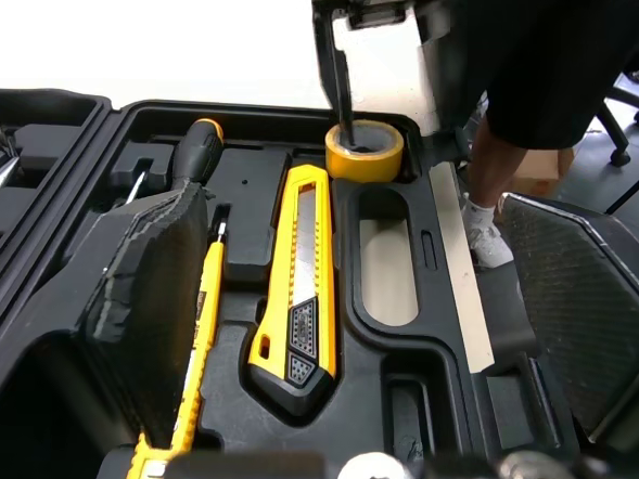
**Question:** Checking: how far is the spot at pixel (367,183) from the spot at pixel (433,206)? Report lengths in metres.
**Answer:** 0.038

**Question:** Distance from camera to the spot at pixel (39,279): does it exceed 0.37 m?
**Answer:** No

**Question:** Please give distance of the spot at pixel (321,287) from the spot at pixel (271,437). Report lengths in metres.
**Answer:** 0.066

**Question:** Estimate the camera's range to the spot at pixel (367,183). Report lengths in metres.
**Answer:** 0.236

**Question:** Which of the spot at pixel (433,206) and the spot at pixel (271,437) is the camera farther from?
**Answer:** spot at pixel (433,206)

